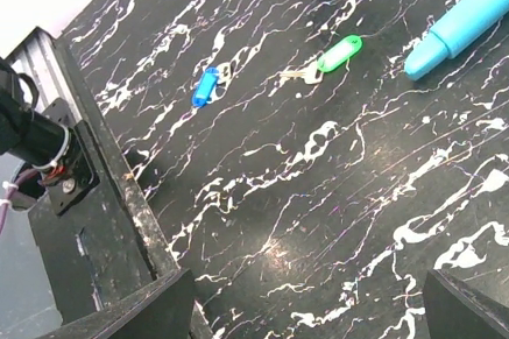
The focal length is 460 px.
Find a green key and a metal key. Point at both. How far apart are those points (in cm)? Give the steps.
Green key: at (352, 43), depth: about 44.1 cm
Metal key: at (310, 75), depth: about 45.4 cm
Gap across the image: about 4.9 cm
Depth gap = 45.4 - 44.1 = 1.3 cm
Straight-line distance = sqrt(gap across the image^2 + depth gap^2) = sqrt(4.9^2 + 1.3^2) = 5.1 cm
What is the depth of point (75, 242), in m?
0.523
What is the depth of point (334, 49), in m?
0.445
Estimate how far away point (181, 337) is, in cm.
13.7
